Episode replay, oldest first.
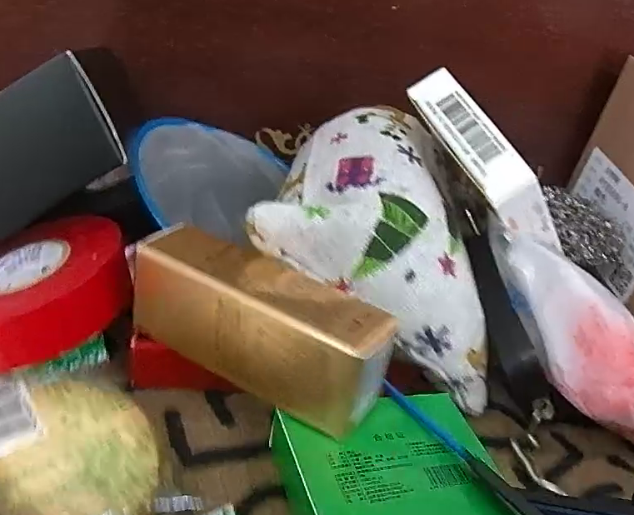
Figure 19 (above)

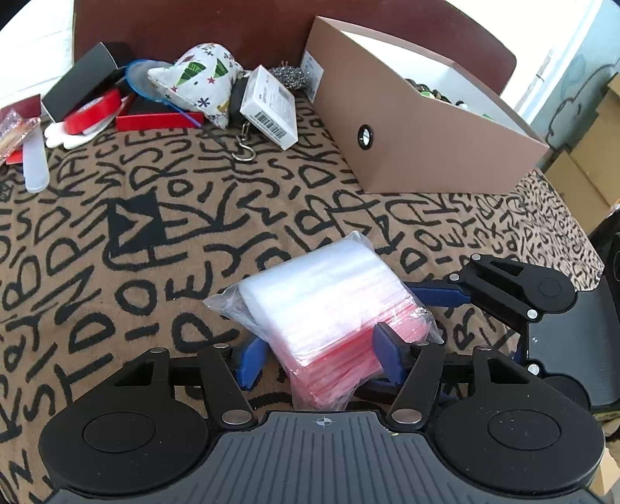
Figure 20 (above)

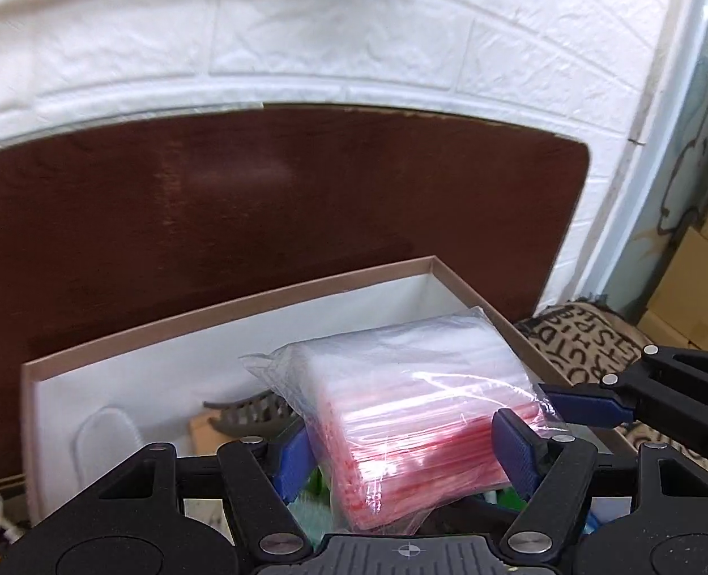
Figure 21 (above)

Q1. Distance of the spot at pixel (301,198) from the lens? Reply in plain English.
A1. Estimated at 25.2 cm.

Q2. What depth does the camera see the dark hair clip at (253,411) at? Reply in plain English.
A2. 27.4 cm or so.

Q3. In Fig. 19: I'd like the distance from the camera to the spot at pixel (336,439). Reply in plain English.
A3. The camera is 16.4 cm from the spot at pixel (336,439).

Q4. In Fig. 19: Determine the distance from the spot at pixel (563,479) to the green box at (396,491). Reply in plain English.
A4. Around 9.2 cm.

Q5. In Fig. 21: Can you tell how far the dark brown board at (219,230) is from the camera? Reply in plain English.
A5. Somewhere near 23.4 cm.

